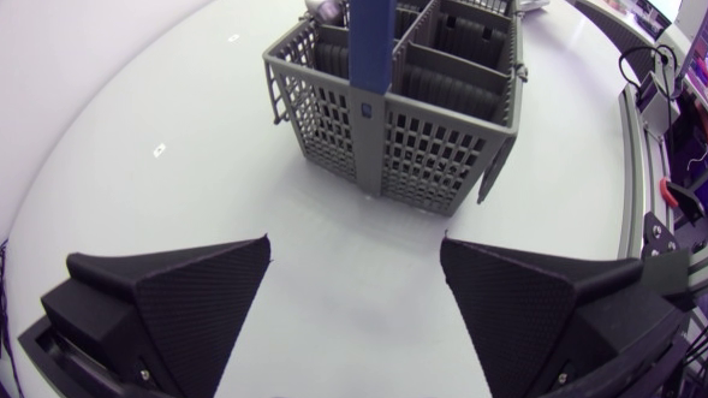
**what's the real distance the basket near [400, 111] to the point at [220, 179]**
19.6 cm

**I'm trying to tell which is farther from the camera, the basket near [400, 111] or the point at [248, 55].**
the point at [248, 55]

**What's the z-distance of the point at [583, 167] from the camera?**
22.8 cm

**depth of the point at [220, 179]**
24.5 cm

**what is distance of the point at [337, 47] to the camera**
17.3 cm

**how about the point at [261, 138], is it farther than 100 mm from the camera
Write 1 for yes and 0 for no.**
1

